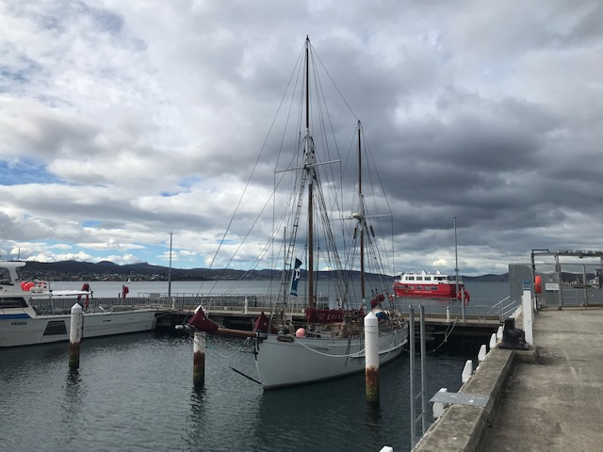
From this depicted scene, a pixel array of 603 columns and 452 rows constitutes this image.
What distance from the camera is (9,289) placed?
31562 mm

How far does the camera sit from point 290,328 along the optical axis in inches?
848

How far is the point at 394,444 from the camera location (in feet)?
45.9

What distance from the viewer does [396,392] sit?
20.7 metres

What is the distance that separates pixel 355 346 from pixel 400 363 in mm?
6585

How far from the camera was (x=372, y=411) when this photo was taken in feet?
56.7

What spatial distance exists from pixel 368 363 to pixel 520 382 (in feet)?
27.0

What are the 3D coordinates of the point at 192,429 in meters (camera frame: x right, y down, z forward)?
(-3.97, 7.44, 15.46)

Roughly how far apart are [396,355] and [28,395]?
68.1 ft

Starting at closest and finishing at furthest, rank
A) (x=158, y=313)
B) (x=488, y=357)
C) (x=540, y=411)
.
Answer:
(x=540, y=411) < (x=488, y=357) < (x=158, y=313)

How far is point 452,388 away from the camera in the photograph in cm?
2088

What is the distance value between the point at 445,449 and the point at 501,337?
10.8 meters

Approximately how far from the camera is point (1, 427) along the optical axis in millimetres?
15672

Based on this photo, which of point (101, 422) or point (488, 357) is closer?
point (488, 357)

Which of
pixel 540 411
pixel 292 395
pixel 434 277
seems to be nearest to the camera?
pixel 540 411

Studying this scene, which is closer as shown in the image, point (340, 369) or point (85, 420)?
point (85, 420)

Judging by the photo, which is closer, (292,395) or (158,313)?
(292,395)

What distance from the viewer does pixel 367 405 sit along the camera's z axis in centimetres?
1772

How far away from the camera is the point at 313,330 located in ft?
75.3

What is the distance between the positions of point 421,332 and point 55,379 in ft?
74.6

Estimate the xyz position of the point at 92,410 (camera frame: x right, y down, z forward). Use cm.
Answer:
(-867, 766, 1762)

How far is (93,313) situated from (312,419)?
27.9 meters

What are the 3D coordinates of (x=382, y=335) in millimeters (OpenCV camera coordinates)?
(4760, 6411, 24766)
